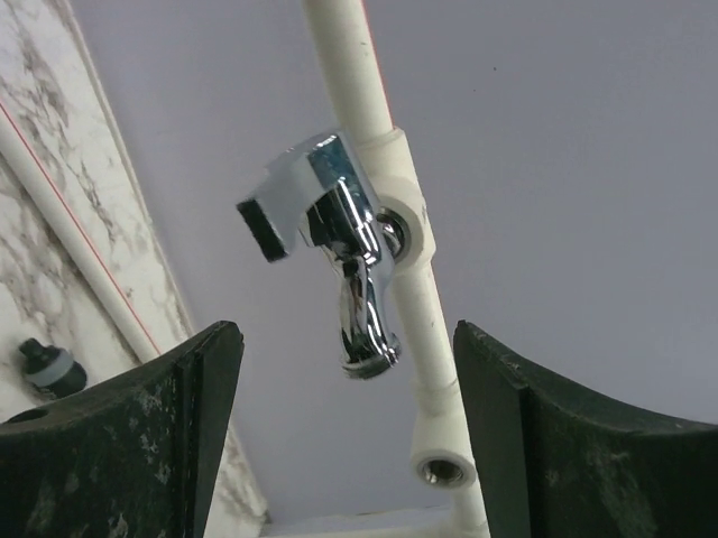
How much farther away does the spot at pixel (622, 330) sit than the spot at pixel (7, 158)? It's 14.0 cm farther away.
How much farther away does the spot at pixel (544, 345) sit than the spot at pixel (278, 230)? It's 49.1 cm farther away.
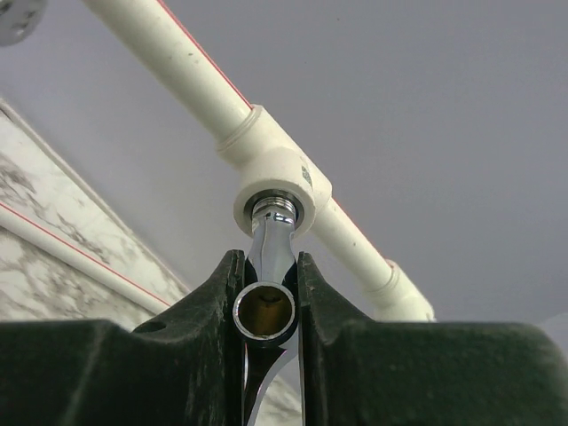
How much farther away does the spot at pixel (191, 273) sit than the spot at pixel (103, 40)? It's 16.2 cm farther away.
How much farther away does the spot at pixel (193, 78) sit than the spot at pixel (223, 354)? It's 6.0 cm farther away.
